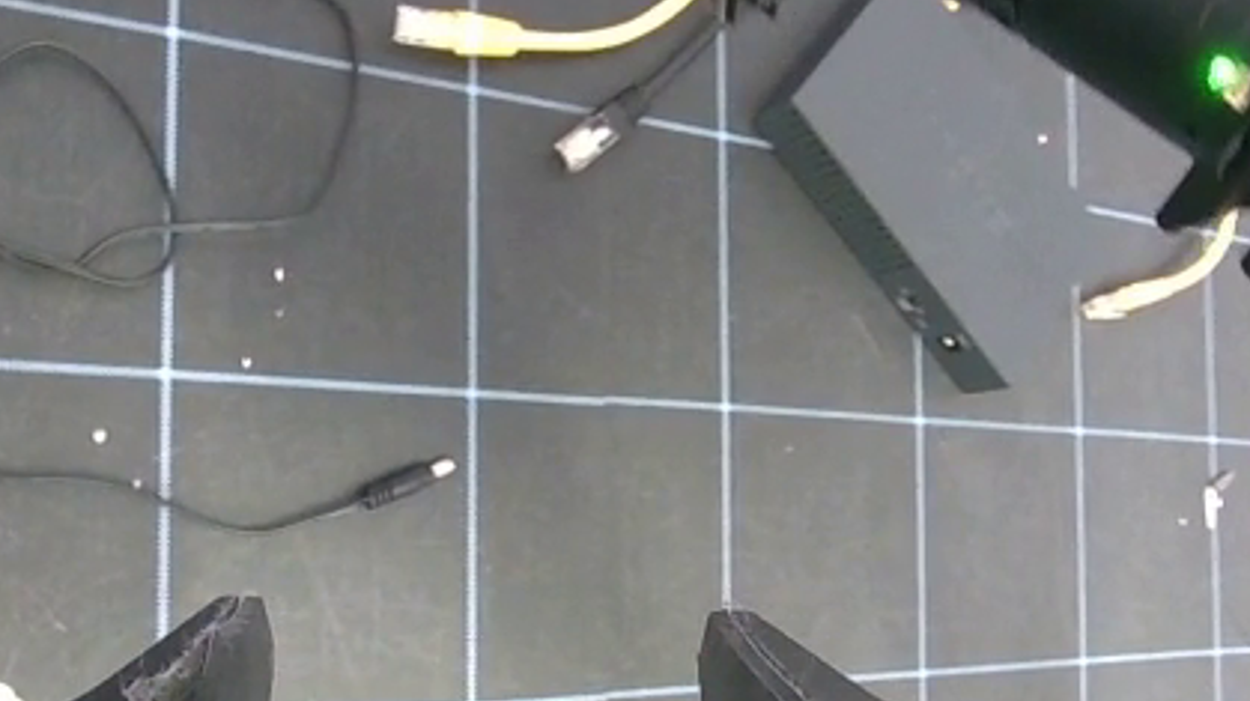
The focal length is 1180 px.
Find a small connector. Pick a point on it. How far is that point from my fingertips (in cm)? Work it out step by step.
Where the fingertips would meet: pixel (483, 639), depth ~ 14.9 cm
Small connector: pixel (463, 34), depth ~ 40.4 cm
Ahead = object depth - fingertip depth = 40.4 - 14.9 = 25.5 cm
Right of the fingertips ~ -1.3 cm
Down from the fingertips ~ -17.8 cm
Total distance = sqrt(ahead**2 + right**2 + down**2) = sqrt(25.5**2 + (-1.3)**2 + (-17.8)**2) = 31.1 cm
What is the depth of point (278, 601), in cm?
37.4
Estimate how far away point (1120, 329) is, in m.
0.57
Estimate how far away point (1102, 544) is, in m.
0.56
